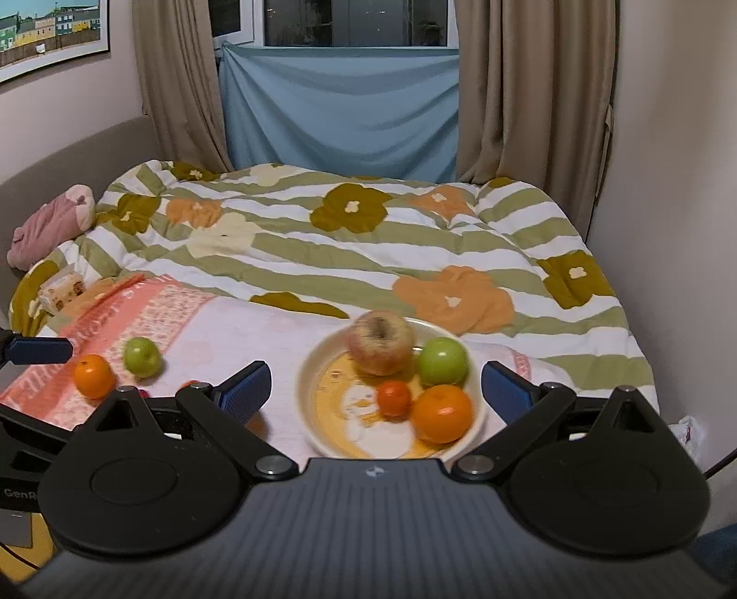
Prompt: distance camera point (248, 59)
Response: 130.6 centimetres

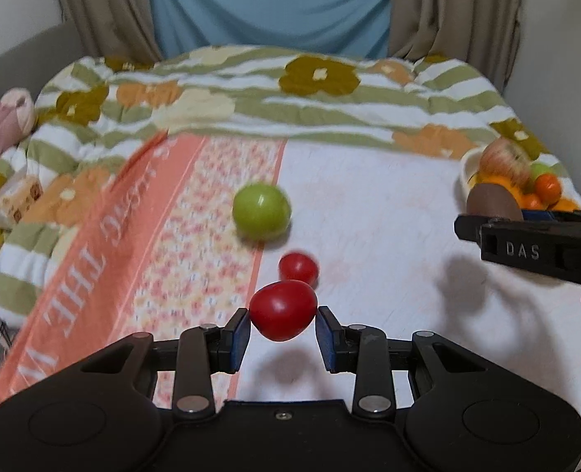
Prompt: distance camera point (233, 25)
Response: 123.0 centimetres

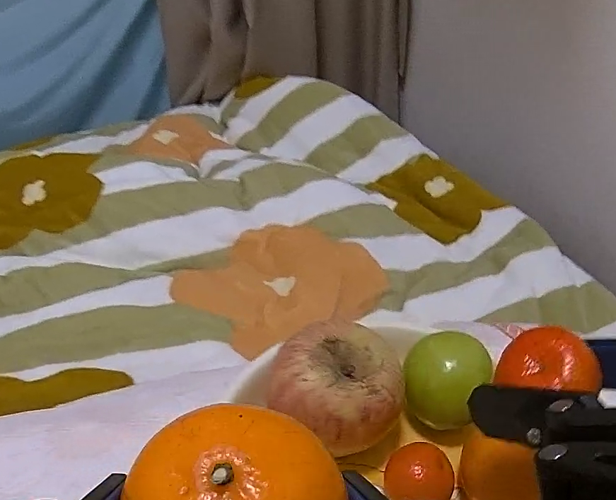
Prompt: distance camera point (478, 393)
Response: 16.5 centimetres

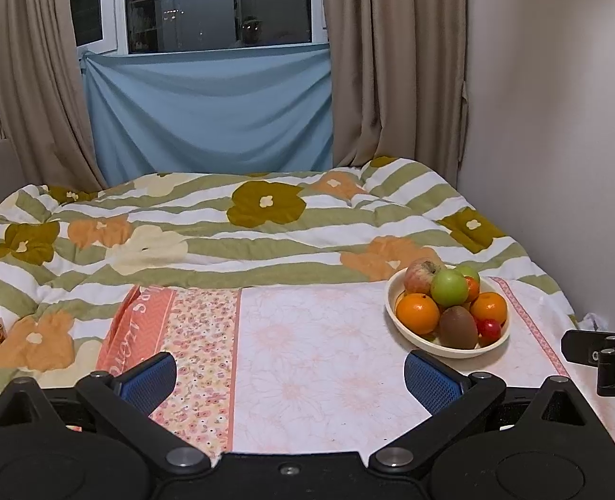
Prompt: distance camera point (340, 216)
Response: 107.6 centimetres

